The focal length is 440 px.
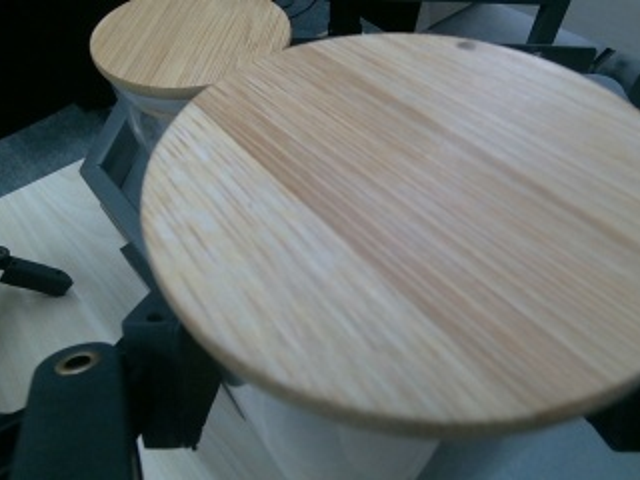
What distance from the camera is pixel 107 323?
32.7cm

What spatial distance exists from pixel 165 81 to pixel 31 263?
0.250 m

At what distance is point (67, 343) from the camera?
1.042 ft

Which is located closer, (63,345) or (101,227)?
(63,345)

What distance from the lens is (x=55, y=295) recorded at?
13.13 inches

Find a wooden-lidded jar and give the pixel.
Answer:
(429, 231)

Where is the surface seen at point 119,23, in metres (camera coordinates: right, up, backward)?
(-0.069, 0.075, -0.153)

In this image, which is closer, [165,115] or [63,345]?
[165,115]

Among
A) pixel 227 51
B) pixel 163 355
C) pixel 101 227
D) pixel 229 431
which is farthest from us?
pixel 101 227

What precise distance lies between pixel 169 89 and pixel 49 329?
268 mm

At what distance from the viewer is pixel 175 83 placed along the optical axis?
134 millimetres

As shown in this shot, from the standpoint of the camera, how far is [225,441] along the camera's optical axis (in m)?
0.273

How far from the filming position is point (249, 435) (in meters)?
0.274

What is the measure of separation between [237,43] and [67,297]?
279 mm

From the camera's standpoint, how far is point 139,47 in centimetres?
14.5

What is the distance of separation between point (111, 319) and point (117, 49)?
0.780ft

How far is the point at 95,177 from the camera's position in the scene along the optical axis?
0.212m

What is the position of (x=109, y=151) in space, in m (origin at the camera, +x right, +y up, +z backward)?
(-0.104, 0.044, -0.220)
